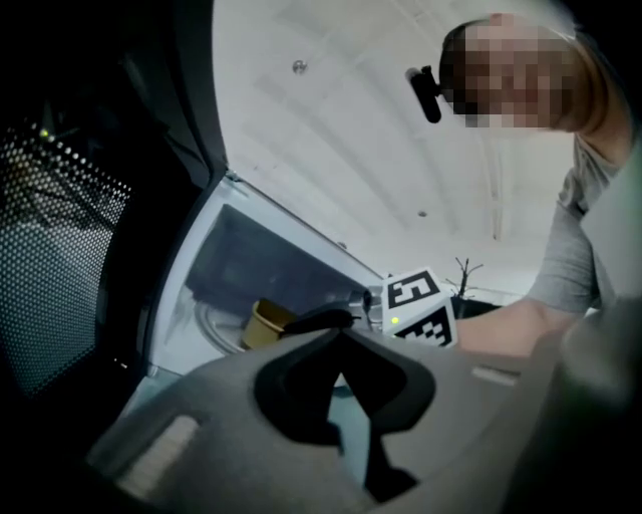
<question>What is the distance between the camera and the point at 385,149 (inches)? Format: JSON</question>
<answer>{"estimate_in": 106.2}</answer>
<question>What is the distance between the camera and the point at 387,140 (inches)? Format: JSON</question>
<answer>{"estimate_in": 98.1}</answer>
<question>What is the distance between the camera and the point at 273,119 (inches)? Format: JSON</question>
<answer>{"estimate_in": 111.5}</answer>
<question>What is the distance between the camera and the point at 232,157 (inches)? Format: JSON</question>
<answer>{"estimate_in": 147.3}</answer>
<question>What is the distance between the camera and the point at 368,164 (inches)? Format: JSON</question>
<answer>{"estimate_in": 128.2}</answer>
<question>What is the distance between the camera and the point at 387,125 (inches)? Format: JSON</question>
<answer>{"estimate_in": 87.6}</answer>
